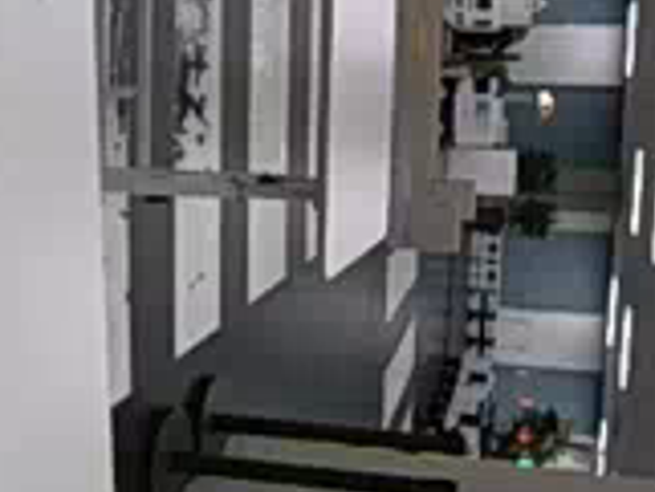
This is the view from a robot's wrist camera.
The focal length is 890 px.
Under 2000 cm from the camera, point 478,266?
Yes
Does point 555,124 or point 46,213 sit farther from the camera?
point 555,124
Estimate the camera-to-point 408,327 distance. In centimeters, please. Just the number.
846
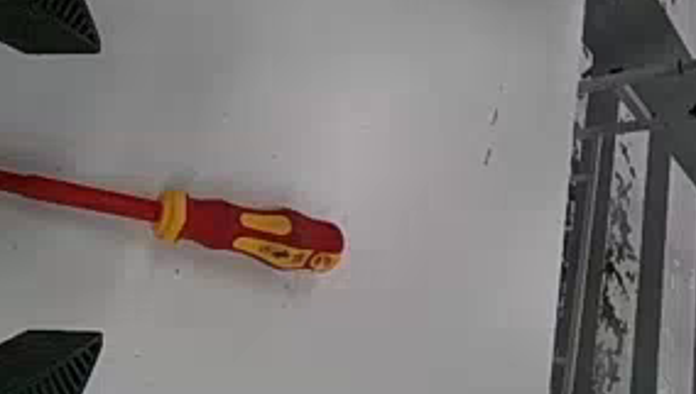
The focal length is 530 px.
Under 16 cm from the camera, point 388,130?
No
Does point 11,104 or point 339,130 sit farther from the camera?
point 339,130
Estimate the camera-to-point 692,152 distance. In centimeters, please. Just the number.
350
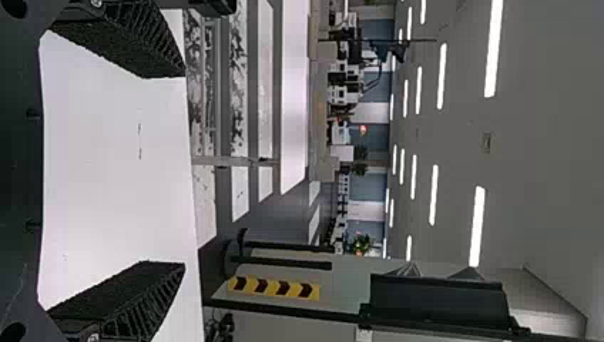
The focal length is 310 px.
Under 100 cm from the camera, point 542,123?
No
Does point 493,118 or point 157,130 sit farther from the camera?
point 493,118
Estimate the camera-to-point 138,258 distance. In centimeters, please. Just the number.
46
